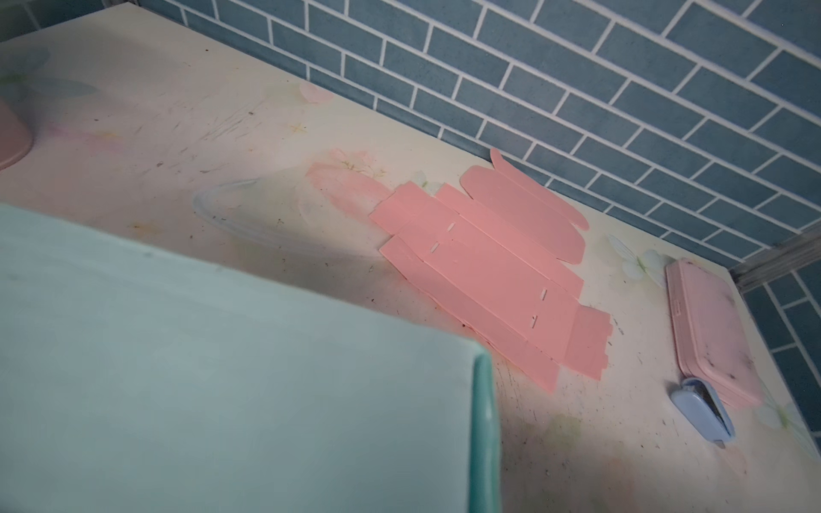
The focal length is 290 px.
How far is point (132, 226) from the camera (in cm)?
27.5
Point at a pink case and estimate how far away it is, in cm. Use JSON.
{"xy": [708, 332], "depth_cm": 38.6}
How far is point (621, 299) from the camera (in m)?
0.41
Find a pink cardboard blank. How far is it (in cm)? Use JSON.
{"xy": [485, 184], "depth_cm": 46.3}
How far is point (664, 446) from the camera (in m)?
0.31
